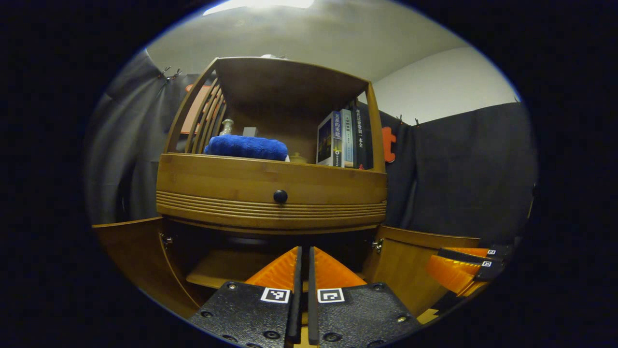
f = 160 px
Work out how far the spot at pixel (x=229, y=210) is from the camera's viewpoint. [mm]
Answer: 247 mm.
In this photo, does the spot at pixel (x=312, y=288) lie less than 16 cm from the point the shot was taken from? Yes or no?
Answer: yes
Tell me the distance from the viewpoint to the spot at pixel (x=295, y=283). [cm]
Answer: Close to 7.7 cm.
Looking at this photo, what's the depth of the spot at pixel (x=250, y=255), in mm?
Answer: Approximately 505 mm.
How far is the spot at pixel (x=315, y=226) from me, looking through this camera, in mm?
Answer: 289 mm from the camera.
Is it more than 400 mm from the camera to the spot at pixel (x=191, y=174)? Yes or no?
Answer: no
